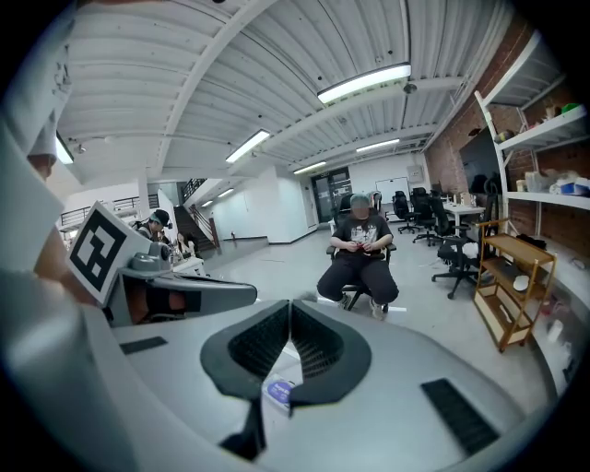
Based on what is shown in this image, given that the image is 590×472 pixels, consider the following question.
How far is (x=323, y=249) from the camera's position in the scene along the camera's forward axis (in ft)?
11.586

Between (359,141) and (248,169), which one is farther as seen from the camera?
(248,169)

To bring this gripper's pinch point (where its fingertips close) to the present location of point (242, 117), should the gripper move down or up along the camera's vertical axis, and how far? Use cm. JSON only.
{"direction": "up", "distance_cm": 202.0}

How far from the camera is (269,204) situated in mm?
4867

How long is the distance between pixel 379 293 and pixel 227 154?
3.964 meters

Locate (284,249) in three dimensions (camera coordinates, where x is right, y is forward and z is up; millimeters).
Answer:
(-275, 4266, -456)

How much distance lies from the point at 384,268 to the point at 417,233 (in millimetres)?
3206

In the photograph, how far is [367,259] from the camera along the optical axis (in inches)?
43.33

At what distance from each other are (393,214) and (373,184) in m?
1.271

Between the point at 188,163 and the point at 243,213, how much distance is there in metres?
3.047

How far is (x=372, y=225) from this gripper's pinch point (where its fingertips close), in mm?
1405

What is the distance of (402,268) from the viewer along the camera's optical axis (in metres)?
1.746

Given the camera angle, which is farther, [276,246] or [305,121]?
[276,246]

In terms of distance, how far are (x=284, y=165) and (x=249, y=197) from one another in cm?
184.4

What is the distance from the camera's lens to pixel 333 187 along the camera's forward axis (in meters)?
4.963

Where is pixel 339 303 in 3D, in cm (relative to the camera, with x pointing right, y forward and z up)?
(44.5, 122.9, -66.5)

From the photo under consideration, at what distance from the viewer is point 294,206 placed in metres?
5.136

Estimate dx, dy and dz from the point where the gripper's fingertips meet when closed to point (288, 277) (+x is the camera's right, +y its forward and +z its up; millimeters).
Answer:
(-84, 2238, -694)

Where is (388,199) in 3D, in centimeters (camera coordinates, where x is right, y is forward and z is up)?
(323.6, 415.5, 119.0)

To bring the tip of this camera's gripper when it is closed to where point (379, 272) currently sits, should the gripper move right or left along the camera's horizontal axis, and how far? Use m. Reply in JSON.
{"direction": "right", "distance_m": 0.661}

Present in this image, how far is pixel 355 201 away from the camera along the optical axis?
1.350m

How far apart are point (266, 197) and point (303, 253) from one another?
8.310 feet

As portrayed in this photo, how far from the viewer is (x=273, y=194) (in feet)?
15.395

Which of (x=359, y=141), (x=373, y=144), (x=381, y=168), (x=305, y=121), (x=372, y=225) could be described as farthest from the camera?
(x=381, y=168)

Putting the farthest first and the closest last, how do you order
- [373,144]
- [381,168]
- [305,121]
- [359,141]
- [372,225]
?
[381,168], [359,141], [373,144], [305,121], [372,225]

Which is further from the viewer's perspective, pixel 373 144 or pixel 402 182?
pixel 402 182

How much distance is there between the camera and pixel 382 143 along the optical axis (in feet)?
9.383
